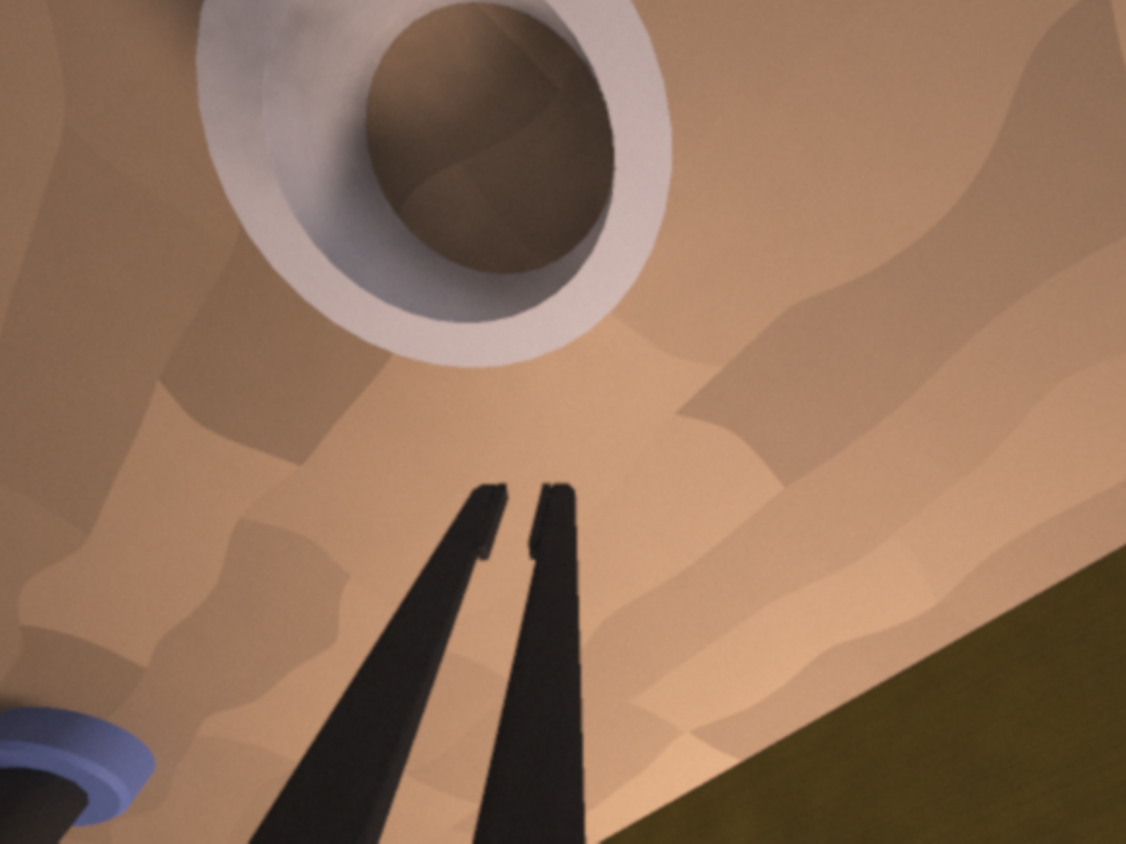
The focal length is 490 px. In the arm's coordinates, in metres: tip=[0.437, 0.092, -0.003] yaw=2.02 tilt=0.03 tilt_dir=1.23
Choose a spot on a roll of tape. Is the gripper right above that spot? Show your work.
Roll of tape: pixel (310, 89)
Where the gripper would land: (564, 330)
Error right in the image ≈ -0.053 m
Error up in the image ≈ 0.075 m
Image right, in the arm's axes = (cos(yaw), sin(yaw)) = (cos(2.02), sin(2.02)) = (-0.434, 0.901)
Image up, in the arm's axes = (-sin(yaw), cos(yaw)) = (-0.901, -0.434)
Move = error right × image right + error up × image up = -0.053 × (-0.434, 0.901) + 0.075 × (-0.901, -0.434) = (-0.045, -0.080) m
New position = tip + move = (0.437, 0.092) + (-0.045, -0.080) = (0.392, 0.012) m
Length of the move = √((-0.045)² + (-0.080)²) = 0.092 m
Lined up (within 0.02 m)? 0.092 ≥ 0.02, so no
